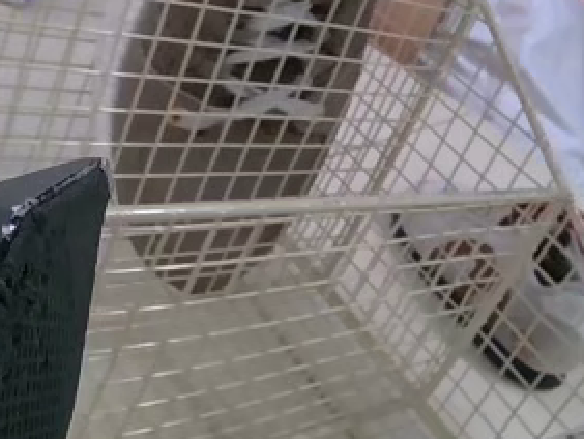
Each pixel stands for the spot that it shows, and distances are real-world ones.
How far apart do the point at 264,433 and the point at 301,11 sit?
172 millimetres

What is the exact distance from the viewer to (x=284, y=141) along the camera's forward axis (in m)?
0.31

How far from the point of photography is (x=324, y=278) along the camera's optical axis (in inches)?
16.20

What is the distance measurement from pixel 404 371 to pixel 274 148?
15.7cm

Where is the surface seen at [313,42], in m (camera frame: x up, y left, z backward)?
(0.062, -0.008, -0.283)

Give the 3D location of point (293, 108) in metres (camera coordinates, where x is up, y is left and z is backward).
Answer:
(0.041, -0.001, -0.298)

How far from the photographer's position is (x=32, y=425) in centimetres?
7.7

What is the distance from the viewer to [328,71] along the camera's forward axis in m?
0.30

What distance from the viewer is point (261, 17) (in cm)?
26.5

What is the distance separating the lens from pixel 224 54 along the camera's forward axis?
0.891ft

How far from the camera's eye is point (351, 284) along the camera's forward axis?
0.43 meters

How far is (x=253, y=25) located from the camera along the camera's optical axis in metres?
0.27

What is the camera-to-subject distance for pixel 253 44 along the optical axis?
0.27 metres

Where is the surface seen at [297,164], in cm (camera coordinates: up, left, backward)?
(2.2, -0.2, -32.3)
